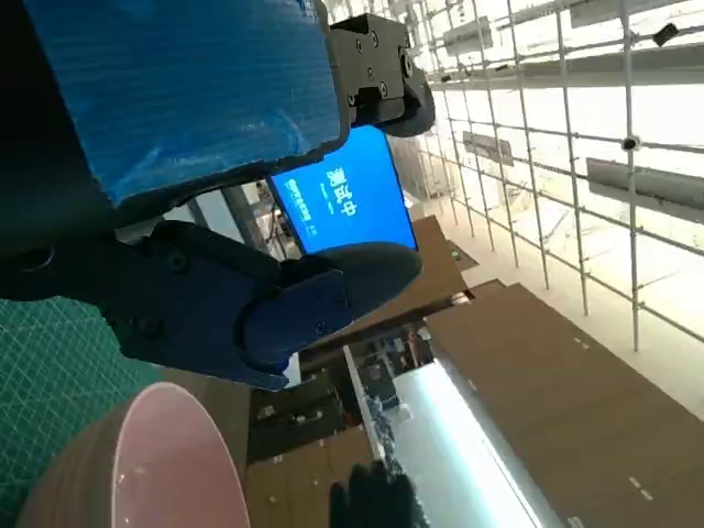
Query: Tell me how far into the scene the surface at (37,306) sits, measured from the camera.
(A) 0.343 m (B) 0.199 m (C) 0.067 m (D) 0.115 m
Result: (A)
Query: Is the separation between the surface at (20,400) and the camera under 0.2 m?
(A) Yes (B) No
Result: (B)
Query: I want to know how far the surface at (685,177) is from the surface at (51,418).
(A) 3.218 m (B) 6.283 m
Result: (A)
Query: Verify: the surface at (651,338) has smaller depth from the camera than the surface at (210,443).
(A) Yes (B) No
Result: (B)
Query: In this image, is the surface at (685,177) over 1 m away from the camera?
(A) Yes (B) No
Result: (A)
Query: Along the viewing direction, how far away is the surface at (51,418)?
(A) 0.315 m (B) 0.153 m (C) 0.649 m
Result: (A)
Query: Estimate how far from the lens the surface at (591,294) is.
(A) 3.576 m (B) 5.230 m
Result: (A)
